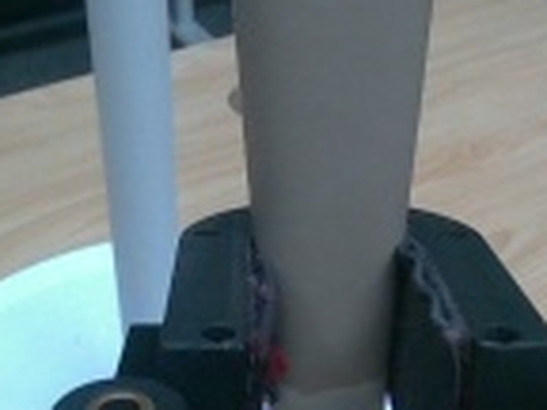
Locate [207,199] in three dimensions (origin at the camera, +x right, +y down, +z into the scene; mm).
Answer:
(-33, -2, 410)

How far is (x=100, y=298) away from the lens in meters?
0.340

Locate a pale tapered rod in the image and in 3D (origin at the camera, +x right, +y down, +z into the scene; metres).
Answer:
[324, 85], at (0.005, -0.011, 0.078)

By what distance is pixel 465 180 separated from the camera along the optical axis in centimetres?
42.6

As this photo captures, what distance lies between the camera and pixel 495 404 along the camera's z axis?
7.6cm

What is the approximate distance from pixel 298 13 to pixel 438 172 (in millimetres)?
367

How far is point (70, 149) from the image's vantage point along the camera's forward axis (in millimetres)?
446

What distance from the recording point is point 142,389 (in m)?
0.074

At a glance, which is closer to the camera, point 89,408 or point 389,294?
point 89,408

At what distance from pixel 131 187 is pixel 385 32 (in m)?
0.158

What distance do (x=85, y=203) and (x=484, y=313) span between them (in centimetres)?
34.8

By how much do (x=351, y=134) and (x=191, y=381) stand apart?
0.092 ft

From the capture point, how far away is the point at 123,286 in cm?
24.7

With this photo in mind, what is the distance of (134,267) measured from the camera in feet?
0.792

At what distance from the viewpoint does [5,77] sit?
1.730 metres

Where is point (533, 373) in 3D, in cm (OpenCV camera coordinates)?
(2.4, 1.6, 7.5)
